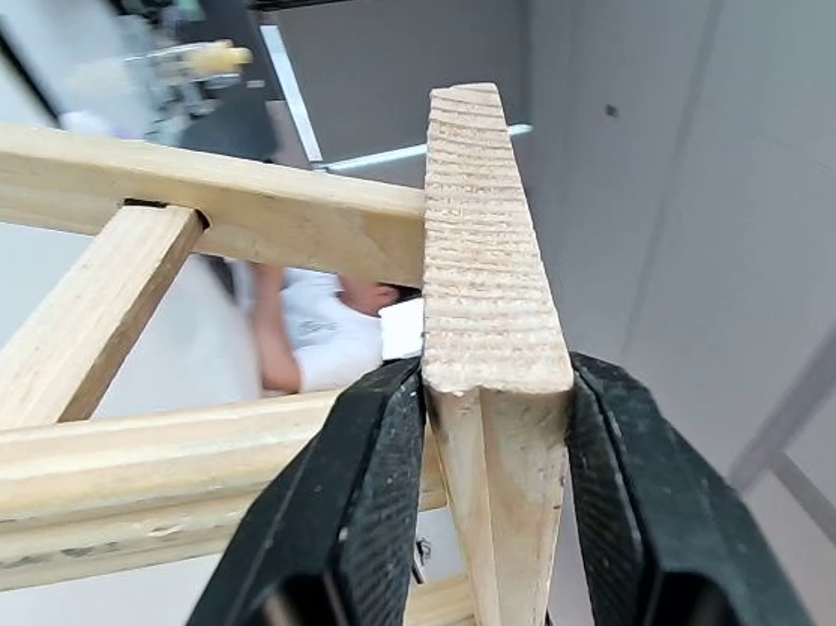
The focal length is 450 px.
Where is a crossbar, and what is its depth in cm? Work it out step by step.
Location: (92, 323)
Edge pixels: (6, 428), (190, 210)
Size in pixels = sqrt((190 - 6)^2 + (428 - 210)^2) = 285 px
Actual size: about 7.5 cm
Distance from the camera = focal length * actual size / size in pixels = 450 * 7.5 / 285 = 11.8 cm
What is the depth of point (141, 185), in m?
0.139
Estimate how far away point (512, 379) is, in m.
0.085
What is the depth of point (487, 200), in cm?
12.0
